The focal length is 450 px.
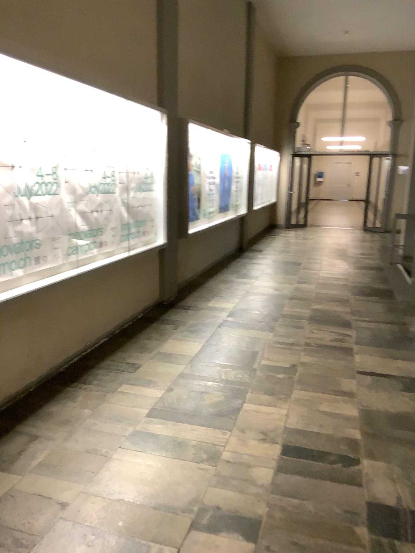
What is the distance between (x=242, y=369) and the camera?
367 centimetres

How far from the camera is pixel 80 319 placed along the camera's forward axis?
12.3ft

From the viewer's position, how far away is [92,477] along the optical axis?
232 centimetres

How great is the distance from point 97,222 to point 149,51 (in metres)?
2.02

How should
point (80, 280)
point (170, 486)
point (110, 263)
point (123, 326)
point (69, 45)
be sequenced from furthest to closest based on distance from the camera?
point (123, 326) → point (110, 263) → point (80, 280) → point (69, 45) → point (170, 486)

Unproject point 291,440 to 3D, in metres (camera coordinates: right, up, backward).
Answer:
(0.51, -1.01, -2.70)

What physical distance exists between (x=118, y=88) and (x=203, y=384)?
265 cm

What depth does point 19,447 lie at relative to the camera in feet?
8.44

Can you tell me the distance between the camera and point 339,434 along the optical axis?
2.79 meters

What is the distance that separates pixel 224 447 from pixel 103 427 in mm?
752

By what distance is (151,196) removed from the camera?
4875mm

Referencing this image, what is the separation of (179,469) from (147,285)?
9.04 feet

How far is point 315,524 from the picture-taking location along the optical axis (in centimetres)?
203

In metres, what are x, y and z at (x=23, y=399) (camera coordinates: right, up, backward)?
(-1.24, -0.87, -3.07)

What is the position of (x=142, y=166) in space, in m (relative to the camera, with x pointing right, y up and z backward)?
(-0.65, 1.05, -4.60)

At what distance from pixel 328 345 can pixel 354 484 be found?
2.00 meters

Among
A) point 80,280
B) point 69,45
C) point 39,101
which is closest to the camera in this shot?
point 39,101

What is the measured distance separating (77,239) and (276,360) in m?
1.92

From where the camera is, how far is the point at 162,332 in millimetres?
4527

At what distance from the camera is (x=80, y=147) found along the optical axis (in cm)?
349

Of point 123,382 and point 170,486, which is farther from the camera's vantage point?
point 123,382

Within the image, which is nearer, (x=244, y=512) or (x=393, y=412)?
(x=244, y=512)

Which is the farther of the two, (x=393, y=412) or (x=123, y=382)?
(x=123, y=382)
